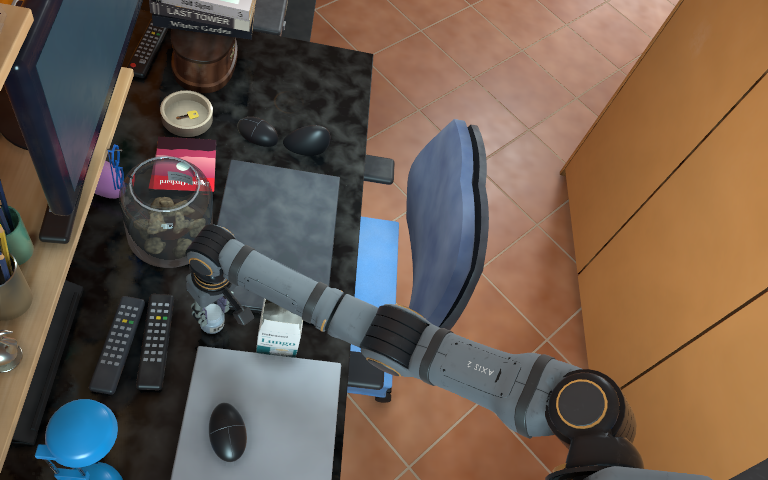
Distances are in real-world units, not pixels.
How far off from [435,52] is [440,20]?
213mm

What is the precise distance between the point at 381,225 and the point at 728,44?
100.9 cm

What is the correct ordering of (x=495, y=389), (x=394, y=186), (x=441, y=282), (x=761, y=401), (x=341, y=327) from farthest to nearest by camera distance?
(x=394, y=186), (x=761, y=401), (x=441, y=282), (x=341, y=327), (x=495, y=389)

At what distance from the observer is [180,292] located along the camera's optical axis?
1357 millimetres

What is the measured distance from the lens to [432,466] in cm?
203.9

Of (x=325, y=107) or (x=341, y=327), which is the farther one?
(x=325, y=107)

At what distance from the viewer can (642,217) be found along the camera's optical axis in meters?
2.06

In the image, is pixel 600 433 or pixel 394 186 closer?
pixel 600 433

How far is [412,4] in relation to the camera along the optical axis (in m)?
3.10

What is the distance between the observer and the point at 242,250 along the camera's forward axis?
105.6 cm

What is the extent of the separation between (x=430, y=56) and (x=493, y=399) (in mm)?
2273

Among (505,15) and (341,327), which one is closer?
(341,327)

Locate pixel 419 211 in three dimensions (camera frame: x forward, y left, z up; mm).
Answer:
(1551, -80, 64)

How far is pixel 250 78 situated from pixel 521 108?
1526 millimetres

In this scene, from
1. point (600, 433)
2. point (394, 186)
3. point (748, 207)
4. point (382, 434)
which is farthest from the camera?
point (394, 186)

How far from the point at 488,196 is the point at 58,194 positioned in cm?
183.6

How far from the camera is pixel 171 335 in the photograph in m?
1.31

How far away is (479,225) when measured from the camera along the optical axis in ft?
4.19

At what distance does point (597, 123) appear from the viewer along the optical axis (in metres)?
2.47

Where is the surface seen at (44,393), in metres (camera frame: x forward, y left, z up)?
(1.183, 0.585, -0.265)

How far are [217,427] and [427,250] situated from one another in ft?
1.80

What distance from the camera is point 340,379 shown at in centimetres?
133.2

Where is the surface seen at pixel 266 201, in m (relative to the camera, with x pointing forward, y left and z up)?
(1.475, 0.252, 0.083)
